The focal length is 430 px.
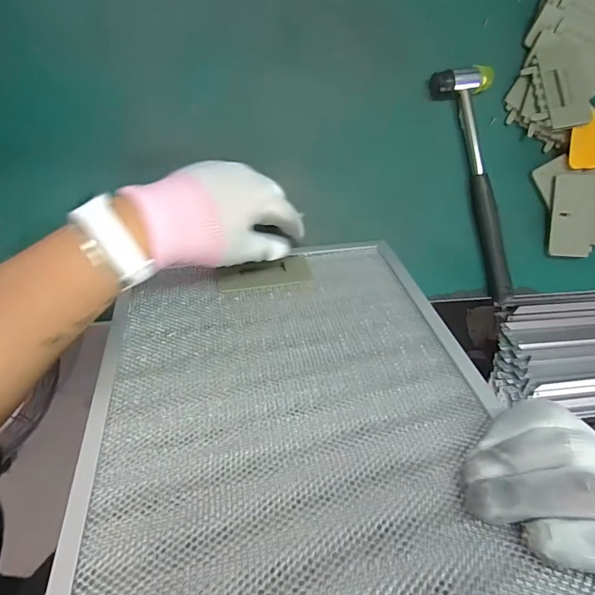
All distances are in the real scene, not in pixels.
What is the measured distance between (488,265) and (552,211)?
90 mm

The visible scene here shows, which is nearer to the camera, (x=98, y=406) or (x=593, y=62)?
(x=98, y=406)

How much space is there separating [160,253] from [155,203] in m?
0.035

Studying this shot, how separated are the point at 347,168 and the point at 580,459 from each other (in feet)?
1.143

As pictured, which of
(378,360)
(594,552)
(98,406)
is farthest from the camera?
(378,360)

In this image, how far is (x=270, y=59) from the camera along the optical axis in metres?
0.432

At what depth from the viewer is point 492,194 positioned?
452 millimetres

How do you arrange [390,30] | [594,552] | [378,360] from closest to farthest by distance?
[594,552]
[378,360]
[390,30]

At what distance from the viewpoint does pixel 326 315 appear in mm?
351

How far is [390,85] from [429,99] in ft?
0.146

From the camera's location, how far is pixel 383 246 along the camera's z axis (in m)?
0.434

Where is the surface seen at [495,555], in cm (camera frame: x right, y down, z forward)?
(9.1, 11.8, 19.7)

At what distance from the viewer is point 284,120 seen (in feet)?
1.478

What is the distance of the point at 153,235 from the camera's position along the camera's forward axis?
0.301m

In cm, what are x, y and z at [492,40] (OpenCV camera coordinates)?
(20.9, -27.5, 45.9)

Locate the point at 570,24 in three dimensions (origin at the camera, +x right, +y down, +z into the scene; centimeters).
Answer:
(28.4, -28.4, 44.6)

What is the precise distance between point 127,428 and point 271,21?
0.396 m

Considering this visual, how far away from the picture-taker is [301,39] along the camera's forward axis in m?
0.431

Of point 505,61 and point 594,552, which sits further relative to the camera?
point 505,61

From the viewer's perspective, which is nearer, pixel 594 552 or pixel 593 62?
pixel 594 552

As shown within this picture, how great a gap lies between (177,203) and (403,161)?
265 mm

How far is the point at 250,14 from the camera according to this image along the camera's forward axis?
42.0cm

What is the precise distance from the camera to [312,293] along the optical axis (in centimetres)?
37.3
